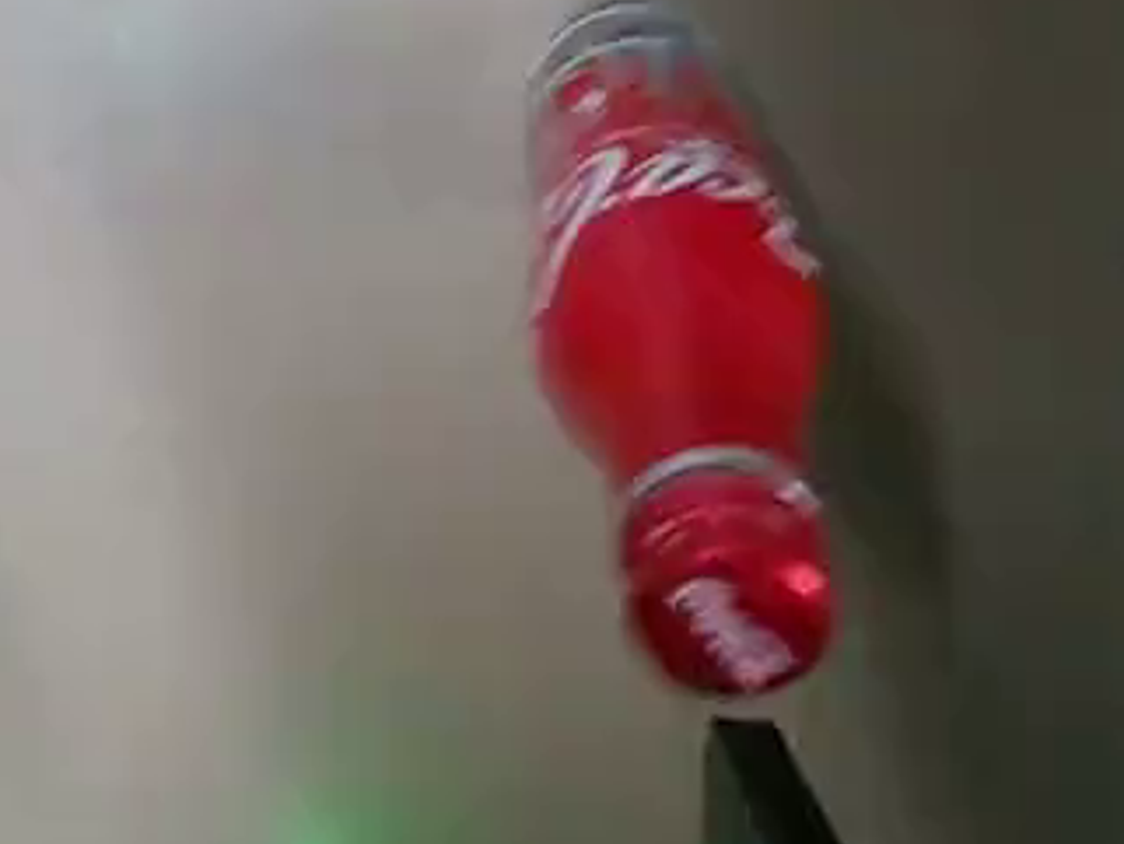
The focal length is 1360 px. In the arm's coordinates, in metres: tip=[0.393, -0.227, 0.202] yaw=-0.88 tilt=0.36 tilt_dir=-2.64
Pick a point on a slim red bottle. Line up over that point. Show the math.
Slim red bottle: at (674, 288)
Where the gripper would land: (426, 114)
Gap right in the image ~ 0.047 m
Gap up in the image ~ 0.016 m (as if seen from straight overhead; perspective puts the point's pixel below the landing spot)
Image right, in the arm's axes = (cos(yaw), sin(yaw)) = (cos(-0.88), sin(-0.88)) = (0.637, -0.771)
Image up, in the arm's axes = (-sin(yaw), cos(yaw)) = (0.771, 0.637)
Move = gap right * image right + gap up * image up = 0.047 * (0.637, -0.771) + 0.016 * (0.771, 0.637) = (0.042, -0.026) m
New position = tip + move = (0.393, -0.227) + (0.042, -0.026) = (0.435, -0.253) m
Distance to move = sqrt(0.042**2 + (-0.026)**2) = 0.049 m
Lined up to begin with (within 0.02 m)? 0.049 >= 0.02, so no
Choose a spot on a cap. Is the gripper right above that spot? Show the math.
Cap: at (726, 586)
Where the gripper would land: (426, 114)
Gap right in the image ~ 0.049 m
Gap up in the image ~ 0.002 m
Image right, in the arm's axes = (cos(yaw), sin(yaw)) = (cos(-0.88), sin(-0.88)) = (0.637, -0.771)
Image up, in the arm's axes = (-sin(yaw), cos(yaw)) = (0.771, 0.637)
Move = gap right * image right + gap up * image up = 0.049 * (0.637, -0.771) + 0.002 * (0.771, 0.637) = (0.033, -0.037) m
New position = tip + move = (0.393, -0.227) + (0.033, -0.037) = (0.426, -0.264) m
Distance to move = sqrt(0.033**2 + (-0.037)**2) = 0.050 m
Lined up (within 0.02 m)? 0.050 >= 0.02, so no
